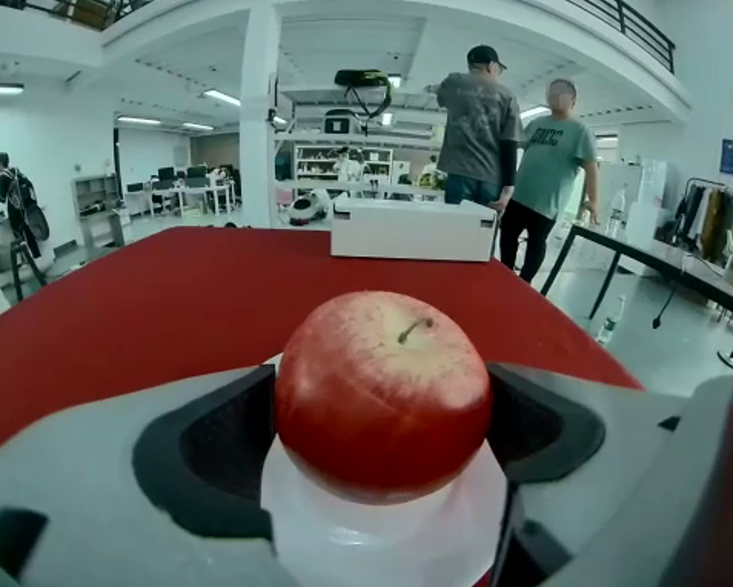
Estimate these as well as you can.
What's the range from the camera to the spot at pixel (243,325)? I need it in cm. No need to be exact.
20 centimetres
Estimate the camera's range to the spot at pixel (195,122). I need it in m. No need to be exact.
4.03 metres
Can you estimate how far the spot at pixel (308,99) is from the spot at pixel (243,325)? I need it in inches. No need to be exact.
100 inches
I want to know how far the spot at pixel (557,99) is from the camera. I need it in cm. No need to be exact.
91 centimetres
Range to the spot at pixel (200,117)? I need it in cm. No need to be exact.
401 centimetres
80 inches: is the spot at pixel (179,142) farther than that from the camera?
yes
